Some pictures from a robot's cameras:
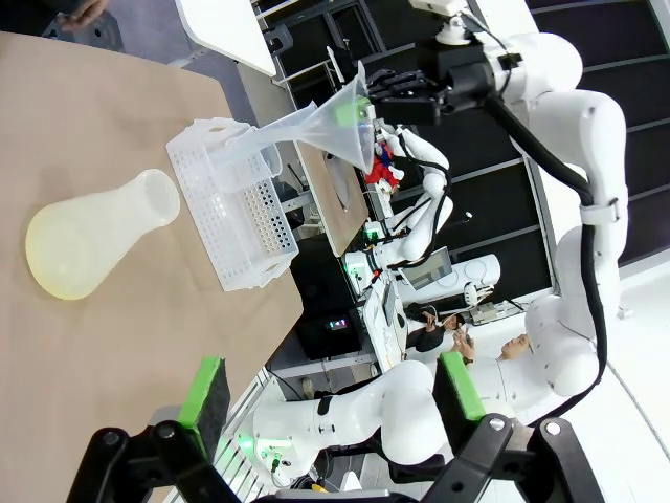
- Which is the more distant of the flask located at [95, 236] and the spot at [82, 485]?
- the flask located at [95, 236]
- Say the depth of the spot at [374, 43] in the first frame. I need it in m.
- 4.390 metres
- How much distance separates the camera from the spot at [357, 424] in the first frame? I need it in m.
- 0.718 metres
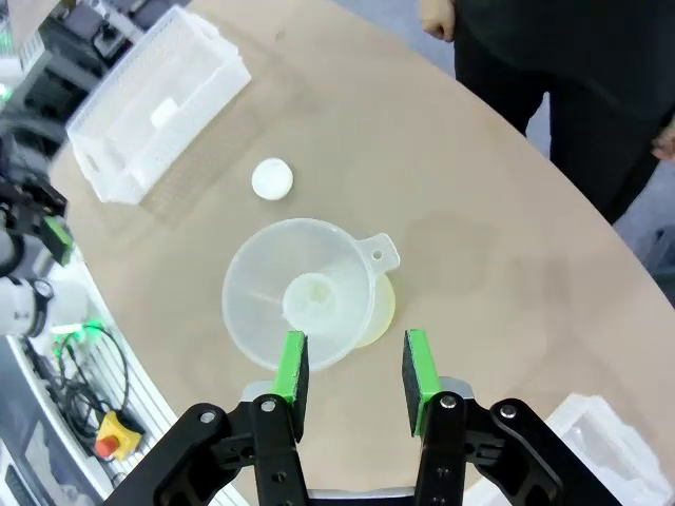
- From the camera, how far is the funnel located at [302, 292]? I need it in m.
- 0.293 metres
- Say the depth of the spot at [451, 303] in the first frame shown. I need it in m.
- 4.523 metres
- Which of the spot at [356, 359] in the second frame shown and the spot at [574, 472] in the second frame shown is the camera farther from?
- the spot at [356, 359] in the second frame shown
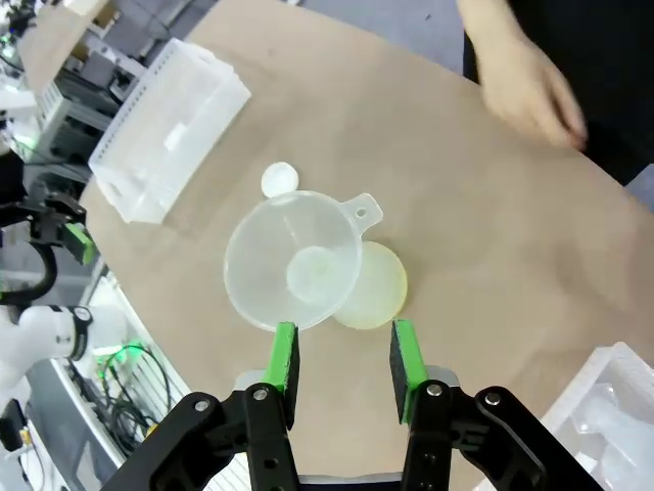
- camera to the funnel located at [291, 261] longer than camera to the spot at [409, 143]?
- no
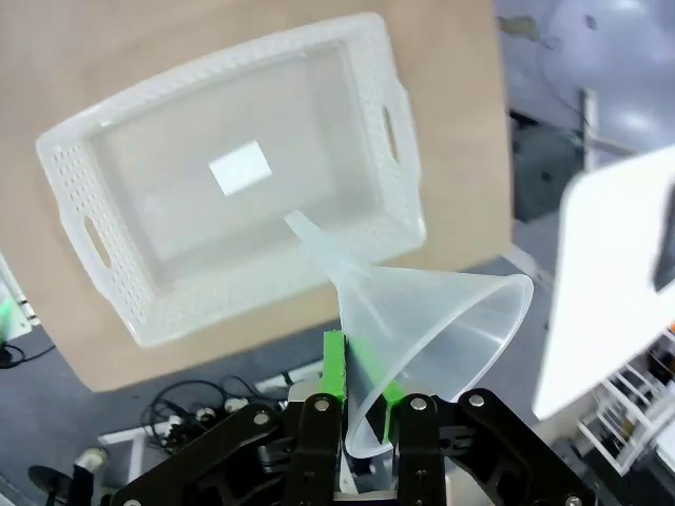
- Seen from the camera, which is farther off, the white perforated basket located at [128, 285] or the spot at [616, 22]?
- the spot at [616, 22]
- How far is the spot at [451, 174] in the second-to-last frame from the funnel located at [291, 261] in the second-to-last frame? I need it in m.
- 0.243 metres
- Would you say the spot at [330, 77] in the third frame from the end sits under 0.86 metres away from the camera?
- yes
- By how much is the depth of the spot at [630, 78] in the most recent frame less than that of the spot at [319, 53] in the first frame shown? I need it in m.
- 3.041 metres
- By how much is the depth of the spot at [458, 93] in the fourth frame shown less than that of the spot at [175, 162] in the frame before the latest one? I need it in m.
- 0.146 metres
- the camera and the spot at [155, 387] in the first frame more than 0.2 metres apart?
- yes
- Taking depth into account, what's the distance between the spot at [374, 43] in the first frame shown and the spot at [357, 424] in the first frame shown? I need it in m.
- 4.859 metres
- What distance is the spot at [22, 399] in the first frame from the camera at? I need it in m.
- 0.241 metres
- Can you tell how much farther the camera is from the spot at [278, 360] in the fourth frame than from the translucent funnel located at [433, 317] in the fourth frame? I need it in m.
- 1.466 metres
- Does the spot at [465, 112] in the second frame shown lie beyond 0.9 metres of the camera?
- no
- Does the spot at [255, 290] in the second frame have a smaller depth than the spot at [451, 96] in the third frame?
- yes
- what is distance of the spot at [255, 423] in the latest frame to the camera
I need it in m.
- 0.096 metres
